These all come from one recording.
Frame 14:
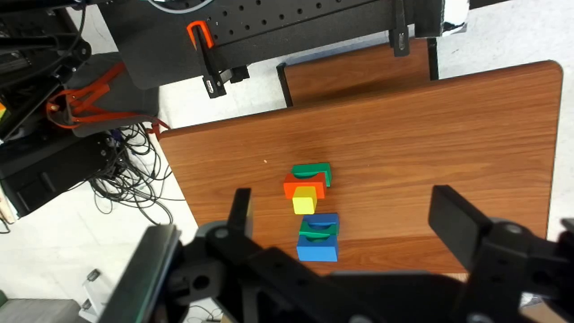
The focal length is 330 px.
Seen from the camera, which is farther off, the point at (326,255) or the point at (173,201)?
point at (173,201)
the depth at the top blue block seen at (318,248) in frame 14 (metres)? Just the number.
0.503
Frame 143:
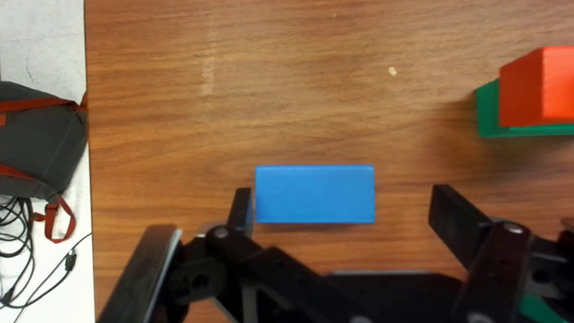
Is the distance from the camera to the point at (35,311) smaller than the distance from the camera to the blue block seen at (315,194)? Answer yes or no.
No
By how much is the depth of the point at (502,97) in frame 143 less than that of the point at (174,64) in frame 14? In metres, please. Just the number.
0.363
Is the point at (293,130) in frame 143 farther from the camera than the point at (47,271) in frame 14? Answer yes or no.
No
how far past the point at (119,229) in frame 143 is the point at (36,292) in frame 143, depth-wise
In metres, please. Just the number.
0.777
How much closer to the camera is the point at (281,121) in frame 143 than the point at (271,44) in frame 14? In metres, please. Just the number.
0.272
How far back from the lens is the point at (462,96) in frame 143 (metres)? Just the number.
0.190
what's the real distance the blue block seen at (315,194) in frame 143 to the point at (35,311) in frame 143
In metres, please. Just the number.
1.187
